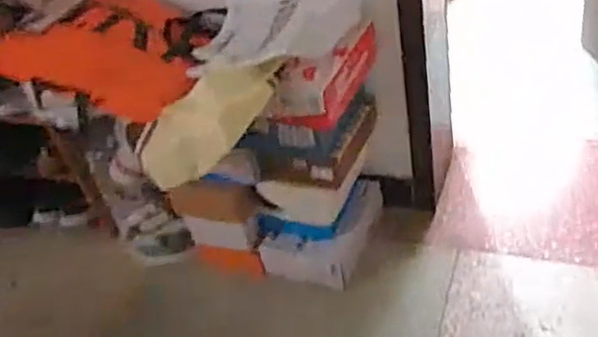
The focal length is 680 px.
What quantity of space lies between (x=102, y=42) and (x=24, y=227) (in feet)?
2.891

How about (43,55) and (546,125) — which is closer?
(43,55)

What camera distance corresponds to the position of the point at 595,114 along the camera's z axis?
2155 millimetres

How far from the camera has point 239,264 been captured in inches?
73.90

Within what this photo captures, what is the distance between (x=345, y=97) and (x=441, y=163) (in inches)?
19.94

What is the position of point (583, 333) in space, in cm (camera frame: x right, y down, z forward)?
(68.4, 40.2, 156.5)

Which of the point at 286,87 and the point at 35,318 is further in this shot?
the point at 35,318

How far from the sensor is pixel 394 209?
1857mm

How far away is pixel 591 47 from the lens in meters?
2.375

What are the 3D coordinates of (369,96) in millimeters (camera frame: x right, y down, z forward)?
(184, -185, 1750)

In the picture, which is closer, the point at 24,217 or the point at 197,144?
the point at 197,144

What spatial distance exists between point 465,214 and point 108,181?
3.165ft

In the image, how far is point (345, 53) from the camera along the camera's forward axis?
1.469 metres

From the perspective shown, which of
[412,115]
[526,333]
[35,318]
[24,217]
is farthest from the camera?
[24,217]

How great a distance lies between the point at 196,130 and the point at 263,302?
61.9cm

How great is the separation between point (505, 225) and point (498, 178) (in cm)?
18.8

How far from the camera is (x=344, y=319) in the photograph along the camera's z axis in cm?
183.1

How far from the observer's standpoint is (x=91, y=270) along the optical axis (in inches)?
82.84

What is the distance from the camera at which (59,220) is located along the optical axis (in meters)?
2.086

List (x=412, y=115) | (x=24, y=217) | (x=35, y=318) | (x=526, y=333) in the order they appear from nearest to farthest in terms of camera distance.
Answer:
(x=526, y=333), (x=412, y=115), (x=35, y=318), (x=24, y=217)

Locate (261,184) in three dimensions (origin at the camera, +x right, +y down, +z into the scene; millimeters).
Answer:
(-85, 39, 1742)

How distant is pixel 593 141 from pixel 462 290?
2.349 feet

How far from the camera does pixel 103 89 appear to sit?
5.257 feet
